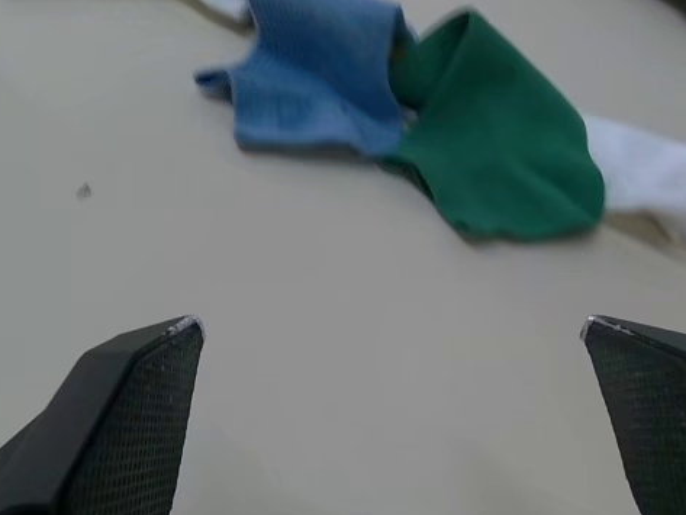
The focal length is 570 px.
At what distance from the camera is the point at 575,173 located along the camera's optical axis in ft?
0.832

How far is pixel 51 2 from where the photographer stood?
295mm

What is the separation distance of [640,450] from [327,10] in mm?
238

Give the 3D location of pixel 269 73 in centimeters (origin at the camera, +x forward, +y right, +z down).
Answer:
(27.4, -3.6, -8.8)

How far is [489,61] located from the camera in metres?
0.263

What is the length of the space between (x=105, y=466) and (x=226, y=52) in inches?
10.45

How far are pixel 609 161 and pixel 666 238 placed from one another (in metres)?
0.047

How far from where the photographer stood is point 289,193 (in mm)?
234

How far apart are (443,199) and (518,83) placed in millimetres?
71

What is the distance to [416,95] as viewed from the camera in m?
0.278

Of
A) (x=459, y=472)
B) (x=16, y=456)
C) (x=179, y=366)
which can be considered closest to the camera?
(x=16, y=456)

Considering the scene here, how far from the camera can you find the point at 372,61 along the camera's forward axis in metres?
0.266

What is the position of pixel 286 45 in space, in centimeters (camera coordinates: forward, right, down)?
(28.1, -2.8, -10.4)

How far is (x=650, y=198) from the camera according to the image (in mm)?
261

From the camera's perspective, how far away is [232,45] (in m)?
0.299

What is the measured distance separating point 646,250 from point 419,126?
0.117m

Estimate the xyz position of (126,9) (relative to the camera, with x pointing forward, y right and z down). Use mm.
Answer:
(303, -114, -131)

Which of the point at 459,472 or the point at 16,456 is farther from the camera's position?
the point at 459,472

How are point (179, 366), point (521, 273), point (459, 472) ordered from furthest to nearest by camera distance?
1. point (521, 273)
2. point (459, 472)
3. point (179, 366)

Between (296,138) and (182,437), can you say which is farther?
(296,138)

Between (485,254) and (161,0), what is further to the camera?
(161,0)

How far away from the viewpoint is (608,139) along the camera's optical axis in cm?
29.3

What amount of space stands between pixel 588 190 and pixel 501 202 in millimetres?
43
